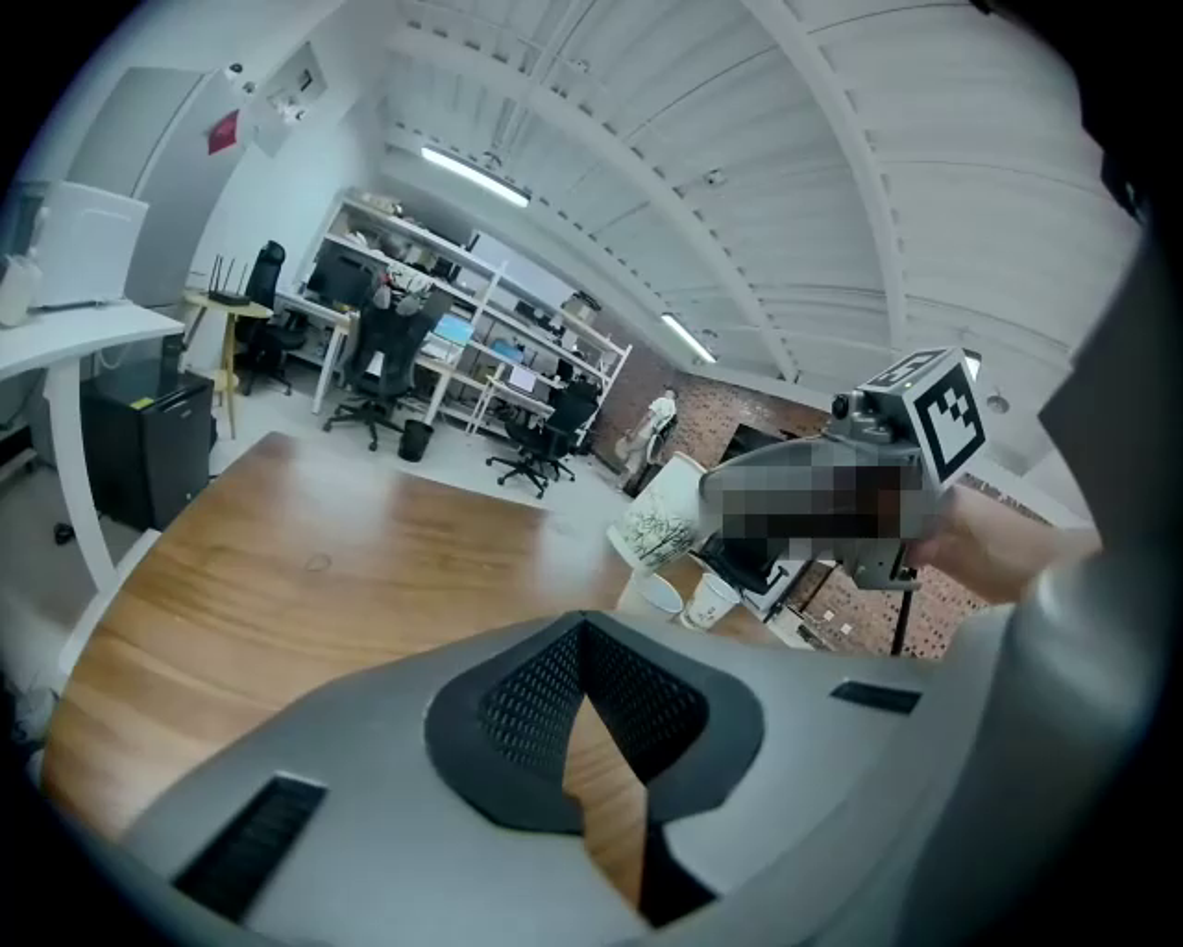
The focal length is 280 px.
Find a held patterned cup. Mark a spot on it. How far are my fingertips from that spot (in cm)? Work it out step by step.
Where the fingertips would meet: at (603, 592), depth ≈ 11.0 cm
Held patterned cup: at (662, 520), depth ≈ 19.3 cm
Forward = object depth − fingertip depth = 19.3 − 11.0 = 8.3 cm
Right of the fingertips ≈ 4.8 cm
Down from the fingertips ≈ -1.3 cm
Distance = √(forward² + right² + down²) = √(8.3² + 4.8² + (-1.3)²) = 9.7 cm
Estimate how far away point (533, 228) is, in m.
2.782
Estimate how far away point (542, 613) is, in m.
0.310
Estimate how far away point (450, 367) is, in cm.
203.4
